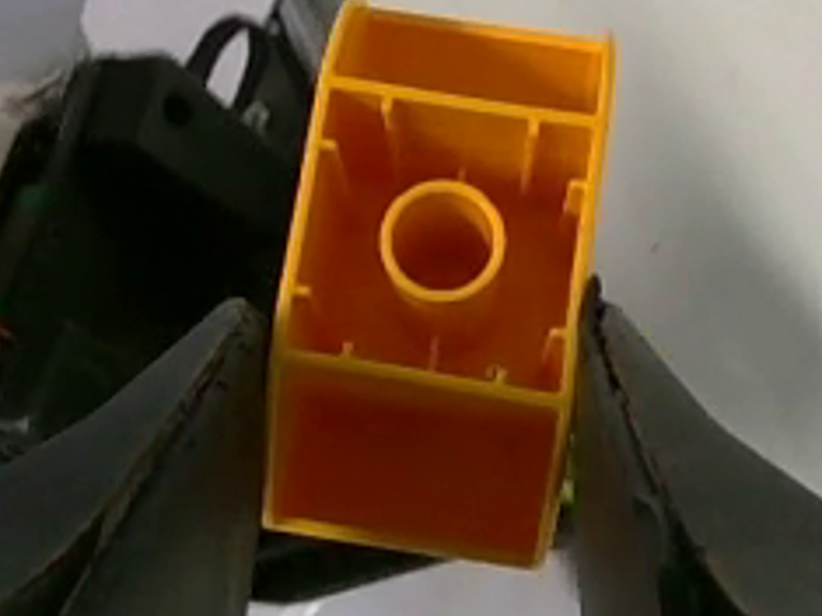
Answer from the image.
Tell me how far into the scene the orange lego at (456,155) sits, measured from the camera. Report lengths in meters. 0.154 meters
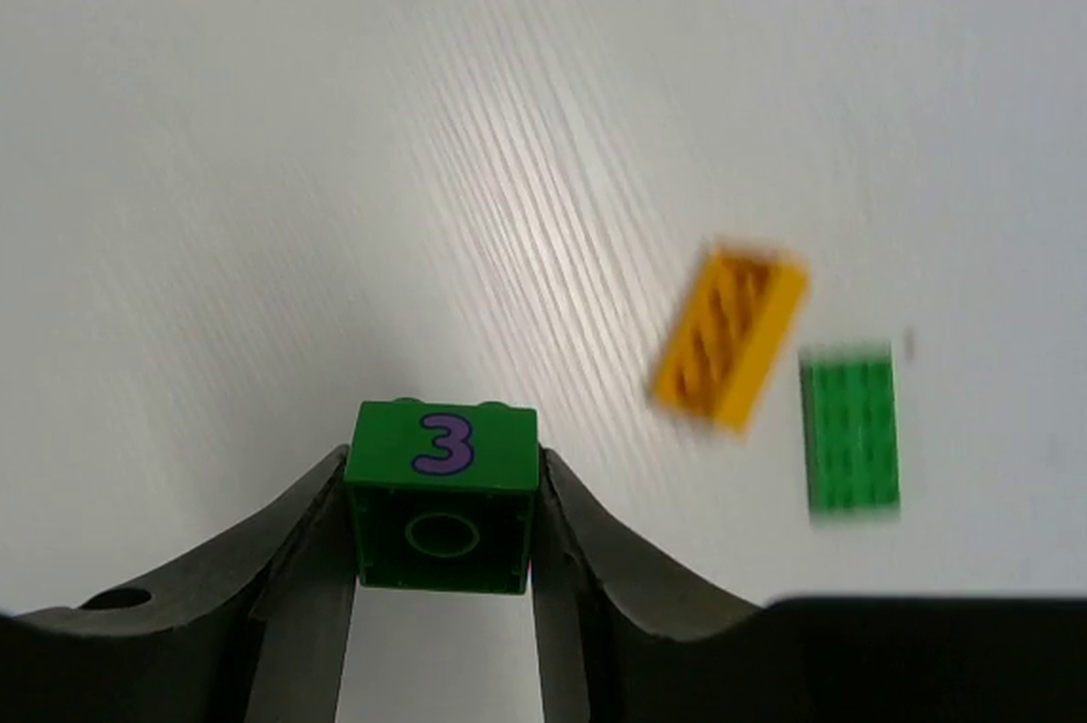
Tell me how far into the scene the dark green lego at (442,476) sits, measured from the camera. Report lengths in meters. 0.121 meters
